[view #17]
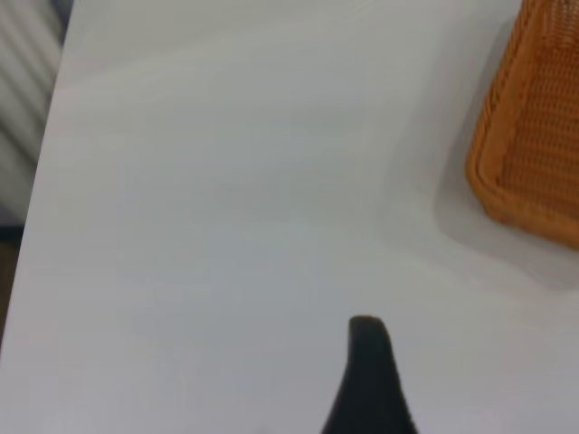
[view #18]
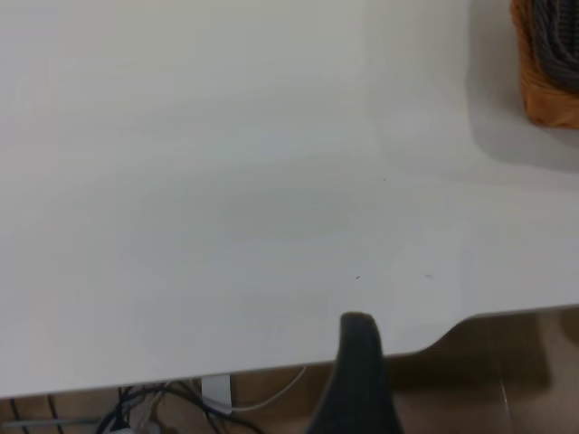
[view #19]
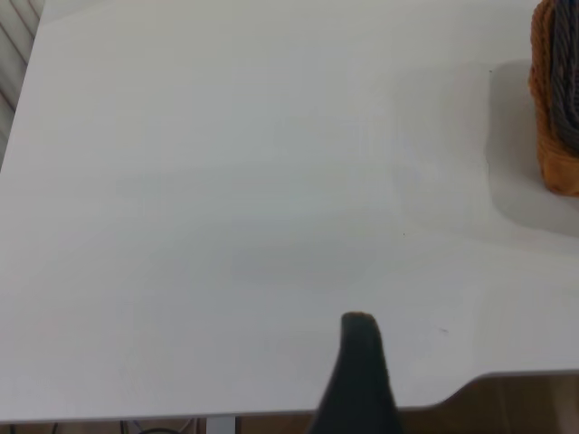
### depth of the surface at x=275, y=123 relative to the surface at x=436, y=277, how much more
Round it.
8 cm

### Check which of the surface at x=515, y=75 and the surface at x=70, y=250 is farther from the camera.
the surface at x=515, y=75

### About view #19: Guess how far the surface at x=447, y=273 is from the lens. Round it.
51 cm

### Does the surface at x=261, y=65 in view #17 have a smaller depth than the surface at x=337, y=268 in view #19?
no

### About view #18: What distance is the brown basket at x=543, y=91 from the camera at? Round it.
43 cm

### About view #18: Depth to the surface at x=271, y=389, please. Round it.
122 cm

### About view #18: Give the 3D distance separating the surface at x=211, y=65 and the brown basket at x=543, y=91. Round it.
31 cm

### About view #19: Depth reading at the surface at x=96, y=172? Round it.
56 cm

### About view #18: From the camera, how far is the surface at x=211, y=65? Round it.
55 cm

